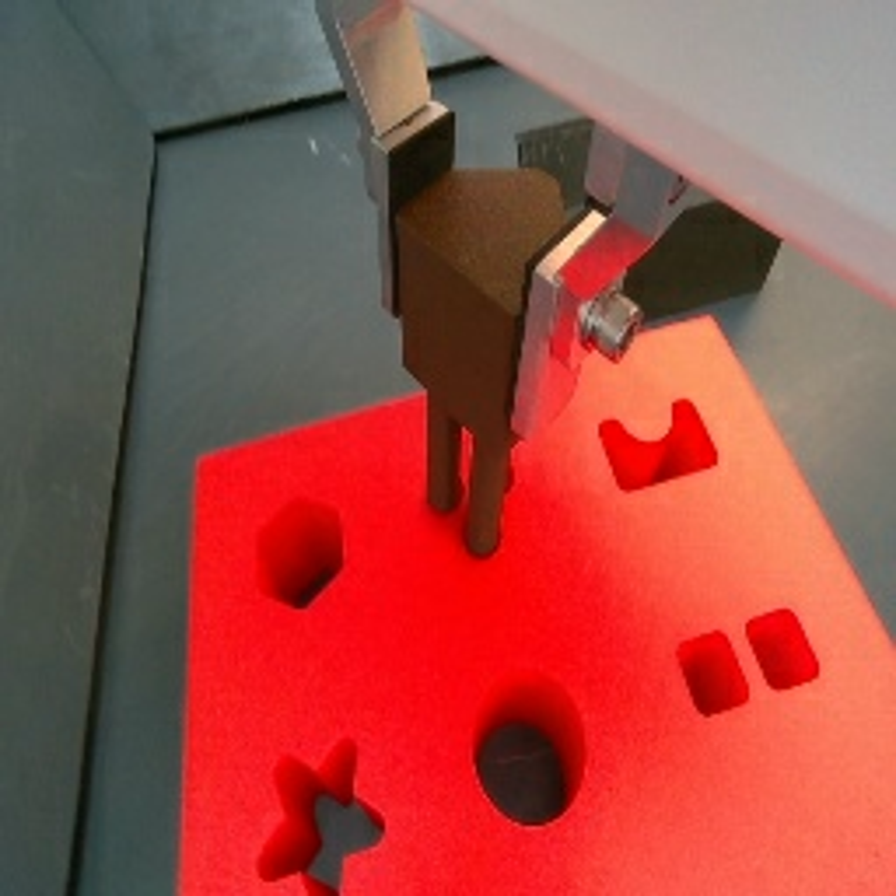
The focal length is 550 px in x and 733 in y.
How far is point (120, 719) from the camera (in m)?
0.231
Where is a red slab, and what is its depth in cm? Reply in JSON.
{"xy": [712, 677], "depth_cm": 19.1}
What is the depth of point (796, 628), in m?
0.184
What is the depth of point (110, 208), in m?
0.346
